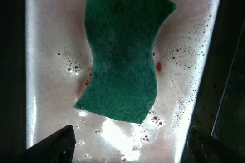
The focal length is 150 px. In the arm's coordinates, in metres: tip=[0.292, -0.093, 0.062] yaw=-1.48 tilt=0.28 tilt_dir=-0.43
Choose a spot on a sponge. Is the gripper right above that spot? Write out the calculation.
Sponge: at (119, 58)
Spot straight below the gripper: (124, 109)
Offset right in the image ≈ -0.004 m
Offset up in the image ≈ 0.047 m
Image right, in the arm's axes = (cos(yaw), sin(yaw)) = (cos(-1.48), sin(-1.48)) = (0.091, -0.996)
Image up, in the arm's axes = (-sin(yaw), cos(yaw)) = (0.996, 0.091)
Move = offset right * image right + offset up * image up = -0.004 * (0.091, -0.996) + 0.047 * (0.996, 0.091) = (0.046, 0.008) m
Target = tip + move = (0.292, -0.093) + (0.046, 0.008) = (0.338, -0.085) m
Distance to move = sqrt(0.046^2 + 0.008^2) = 0.047 m
Lined up (within 0.02 m)? 0.047 >= 0.02, so no
